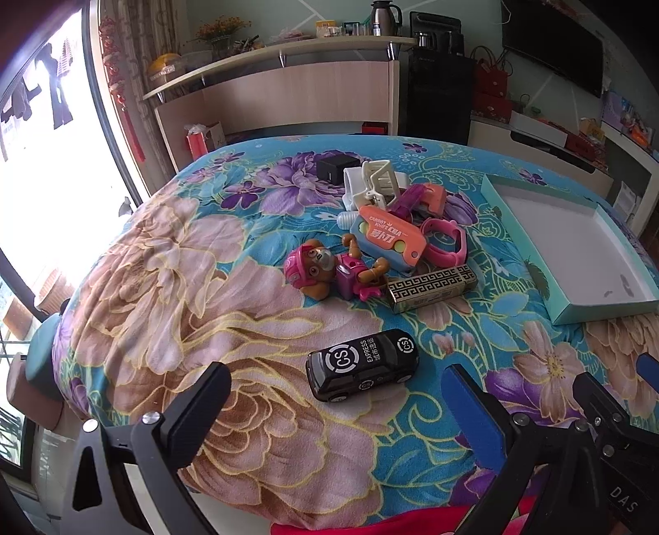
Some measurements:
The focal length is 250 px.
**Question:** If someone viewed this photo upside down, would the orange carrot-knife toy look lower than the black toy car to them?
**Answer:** Yes.

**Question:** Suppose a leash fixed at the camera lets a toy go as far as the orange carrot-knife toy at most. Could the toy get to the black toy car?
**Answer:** Yes.

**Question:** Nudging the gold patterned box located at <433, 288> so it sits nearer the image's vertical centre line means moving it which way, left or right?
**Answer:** Left.

